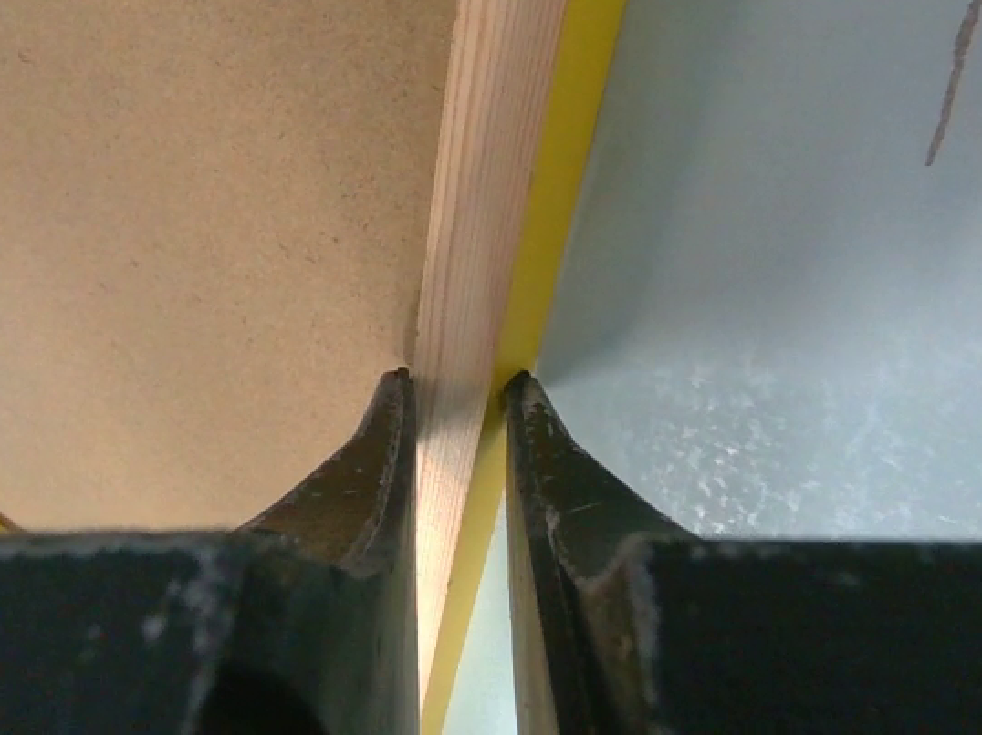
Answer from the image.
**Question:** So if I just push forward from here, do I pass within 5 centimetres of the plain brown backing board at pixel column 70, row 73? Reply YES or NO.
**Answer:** NO.

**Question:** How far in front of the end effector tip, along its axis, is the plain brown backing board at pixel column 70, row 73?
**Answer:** 6.6 centimetres.

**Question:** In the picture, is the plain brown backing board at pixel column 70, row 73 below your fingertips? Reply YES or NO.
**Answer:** NO.

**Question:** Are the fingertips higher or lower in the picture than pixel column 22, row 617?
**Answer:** Higher.

